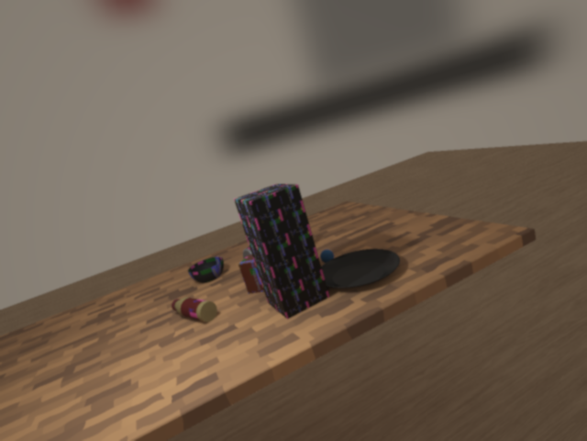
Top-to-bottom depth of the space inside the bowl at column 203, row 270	42 mm
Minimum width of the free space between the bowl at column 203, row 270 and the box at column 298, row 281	288 mm
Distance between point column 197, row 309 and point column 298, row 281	254 mm
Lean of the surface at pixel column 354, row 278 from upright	90 deg
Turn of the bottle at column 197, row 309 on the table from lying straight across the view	40 deg
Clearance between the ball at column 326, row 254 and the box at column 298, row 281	101 mm
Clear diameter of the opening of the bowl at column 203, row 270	106 mm
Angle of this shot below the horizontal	14 deg
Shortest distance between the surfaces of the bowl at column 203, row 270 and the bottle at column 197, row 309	133 mm
